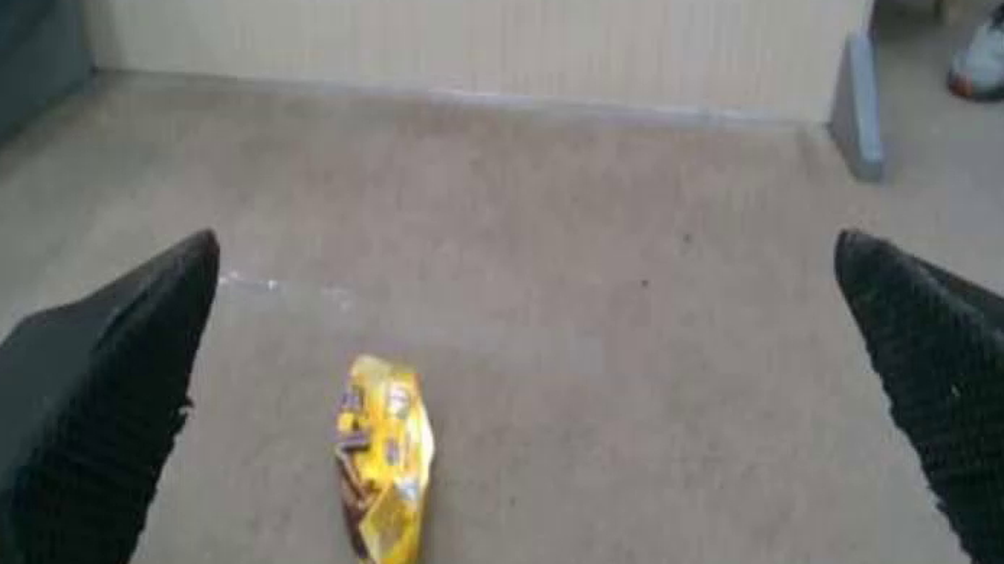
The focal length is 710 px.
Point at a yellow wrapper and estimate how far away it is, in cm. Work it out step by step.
Location: (384, 450)
Edge pixels: (340, 487), (425, 496)
Apparent size = sqrt((425 - 340)^2 + (496 - 487)^2) = 85 px
Real size ≈ 6.6 cm
Depth = focal length * real size / apparent size = 710 * 6.6 / 85 = 55.1 cm
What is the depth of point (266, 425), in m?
0.622
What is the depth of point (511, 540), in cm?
52.7
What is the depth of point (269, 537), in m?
0.535
